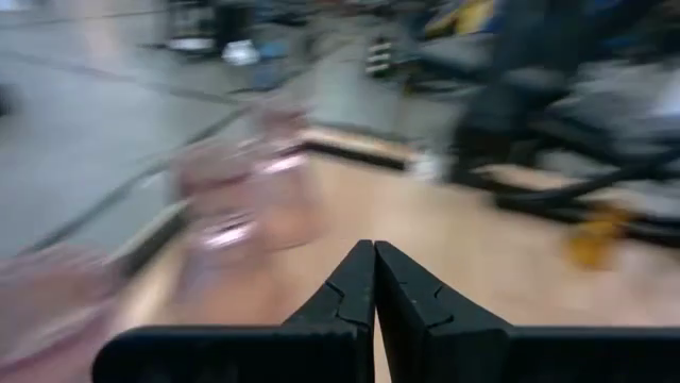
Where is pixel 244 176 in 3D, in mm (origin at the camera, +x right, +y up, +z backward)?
(-43, 8, -152)

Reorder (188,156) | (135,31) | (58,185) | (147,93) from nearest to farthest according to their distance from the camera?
(188,156), (58,185), (147,93), (135,31)

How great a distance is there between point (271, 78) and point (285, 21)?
1388 mm

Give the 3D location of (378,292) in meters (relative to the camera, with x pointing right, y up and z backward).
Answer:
(0.009, -0.025, -0.090)

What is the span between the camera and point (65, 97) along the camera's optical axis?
2.514 meters

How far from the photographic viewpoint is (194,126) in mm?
2421

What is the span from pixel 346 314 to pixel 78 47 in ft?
14.621

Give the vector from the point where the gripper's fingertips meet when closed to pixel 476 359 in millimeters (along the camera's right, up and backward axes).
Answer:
(7, -1, 67)

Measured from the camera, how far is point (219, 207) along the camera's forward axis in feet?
0.503

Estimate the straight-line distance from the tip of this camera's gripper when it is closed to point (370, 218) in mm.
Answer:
191

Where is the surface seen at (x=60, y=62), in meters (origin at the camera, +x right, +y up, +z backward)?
(-2.511, 1.173, -3.017)

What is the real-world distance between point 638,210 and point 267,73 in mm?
2894

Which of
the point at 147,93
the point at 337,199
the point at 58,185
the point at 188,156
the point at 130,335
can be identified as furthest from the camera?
the point at 147,93

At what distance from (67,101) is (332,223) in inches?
119.80

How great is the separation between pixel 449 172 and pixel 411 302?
1.791 ft

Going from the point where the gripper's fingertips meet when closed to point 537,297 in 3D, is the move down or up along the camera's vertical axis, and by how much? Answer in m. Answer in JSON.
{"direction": "down", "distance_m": 0.107}

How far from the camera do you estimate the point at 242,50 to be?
293.9 centimetres

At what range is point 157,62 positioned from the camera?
10.968ft

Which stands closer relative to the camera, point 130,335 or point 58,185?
point 130,335

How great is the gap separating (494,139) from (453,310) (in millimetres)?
519

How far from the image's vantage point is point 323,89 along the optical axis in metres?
3.175

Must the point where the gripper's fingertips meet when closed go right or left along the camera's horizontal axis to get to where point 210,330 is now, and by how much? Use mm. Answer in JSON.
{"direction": "left", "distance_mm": 24}

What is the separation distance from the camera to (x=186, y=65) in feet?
11.070

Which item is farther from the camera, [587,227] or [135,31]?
[135,31]

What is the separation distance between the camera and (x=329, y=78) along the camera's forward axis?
11.416 ft

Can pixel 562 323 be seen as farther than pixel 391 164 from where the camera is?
No

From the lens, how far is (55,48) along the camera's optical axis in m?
3.253
